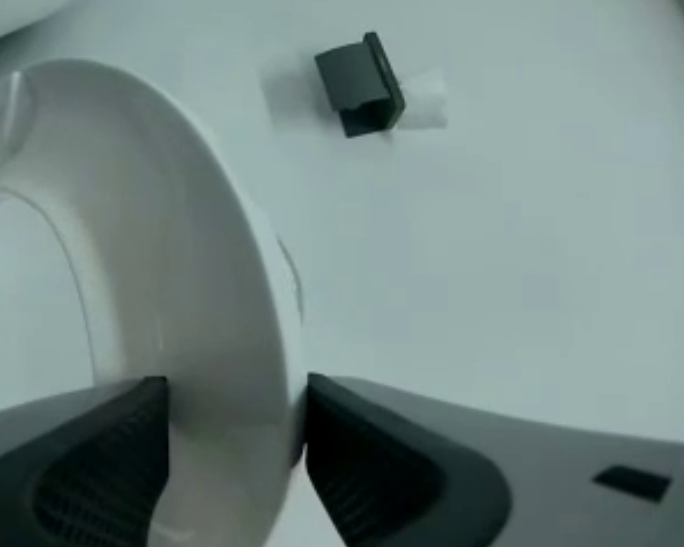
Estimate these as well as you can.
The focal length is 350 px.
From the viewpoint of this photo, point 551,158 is seven hundred eighty-seven millimetres away.
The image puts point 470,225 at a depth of seven hundred forty-three millimetres.
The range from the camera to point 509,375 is seven hundred sixty millimetres.
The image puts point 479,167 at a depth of seven hundred fifty millimetres.
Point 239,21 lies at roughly six hundred fifty-eight millimetres from the camera.
